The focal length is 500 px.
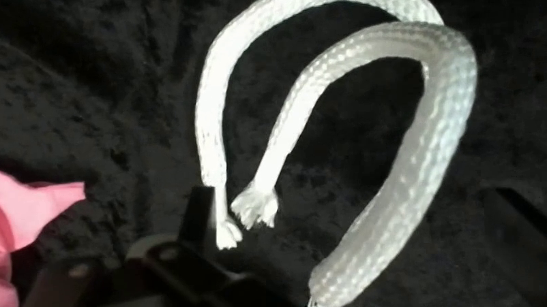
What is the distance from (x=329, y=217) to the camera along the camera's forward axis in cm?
28.0

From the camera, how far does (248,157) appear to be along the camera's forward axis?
0.869ft

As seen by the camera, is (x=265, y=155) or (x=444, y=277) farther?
(x=444, y=277)

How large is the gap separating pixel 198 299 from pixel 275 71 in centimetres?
16.0

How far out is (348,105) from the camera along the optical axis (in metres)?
0.24

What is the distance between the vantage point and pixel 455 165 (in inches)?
10.06

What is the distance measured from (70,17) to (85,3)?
11mm

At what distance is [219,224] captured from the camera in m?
0.27

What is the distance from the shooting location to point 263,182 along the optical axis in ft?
0.85

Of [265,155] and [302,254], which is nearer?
[265,155]

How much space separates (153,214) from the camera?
289mm

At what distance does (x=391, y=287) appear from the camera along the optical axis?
0.987 ft

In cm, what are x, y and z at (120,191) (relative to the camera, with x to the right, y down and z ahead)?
(-8.7, 2.2, 28.2)

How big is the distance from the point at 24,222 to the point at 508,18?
27.3cm

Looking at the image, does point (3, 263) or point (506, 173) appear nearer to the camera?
point (506, 173)

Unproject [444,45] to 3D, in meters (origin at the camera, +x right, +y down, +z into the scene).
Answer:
(0.053, -0.033, 0.155)

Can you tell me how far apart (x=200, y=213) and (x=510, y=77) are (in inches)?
6.51
